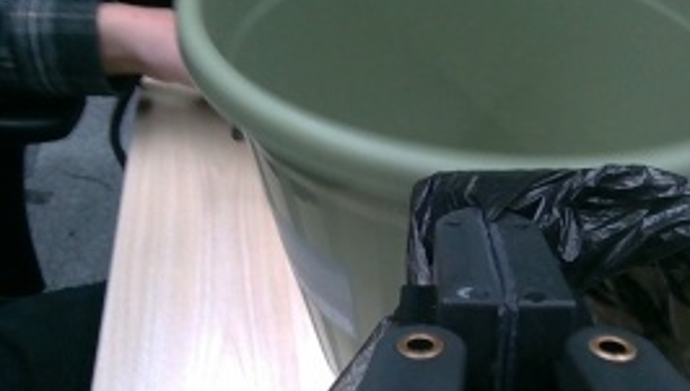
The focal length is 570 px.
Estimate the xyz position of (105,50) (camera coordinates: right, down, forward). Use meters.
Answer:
(-0.165, -0.101, 0.424)

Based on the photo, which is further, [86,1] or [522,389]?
[86,1]

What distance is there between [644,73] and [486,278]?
22.9 cm

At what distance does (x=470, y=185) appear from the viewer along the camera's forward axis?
0.104m

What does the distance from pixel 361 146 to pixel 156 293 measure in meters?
0.253

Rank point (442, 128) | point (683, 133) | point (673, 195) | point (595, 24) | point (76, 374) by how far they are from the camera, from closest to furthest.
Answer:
point (673, 195) < point (683, 133) < point (595, 24) < point (442, 128) < point (76, 374)

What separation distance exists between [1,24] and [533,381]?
45.0cm

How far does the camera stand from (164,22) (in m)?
0.424

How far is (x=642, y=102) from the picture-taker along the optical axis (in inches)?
10.16

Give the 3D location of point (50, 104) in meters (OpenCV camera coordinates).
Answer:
(-0.220, -0.068, 0.464)

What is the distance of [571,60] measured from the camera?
0.948 feet

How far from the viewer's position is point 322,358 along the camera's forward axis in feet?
1.028

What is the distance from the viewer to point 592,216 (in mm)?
103

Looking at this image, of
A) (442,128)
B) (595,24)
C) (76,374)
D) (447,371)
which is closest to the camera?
(447,371)

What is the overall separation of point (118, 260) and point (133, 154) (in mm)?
103

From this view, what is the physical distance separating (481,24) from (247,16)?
0.425 feet

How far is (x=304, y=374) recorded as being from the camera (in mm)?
307

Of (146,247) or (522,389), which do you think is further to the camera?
(146,247)

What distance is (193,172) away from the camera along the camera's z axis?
42.9cm

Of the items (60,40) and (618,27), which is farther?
(60,40)

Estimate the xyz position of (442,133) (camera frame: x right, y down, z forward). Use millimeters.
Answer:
(58, -37, 331)

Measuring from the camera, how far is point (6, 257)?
569 millimetres

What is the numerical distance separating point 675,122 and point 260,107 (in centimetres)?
18.9
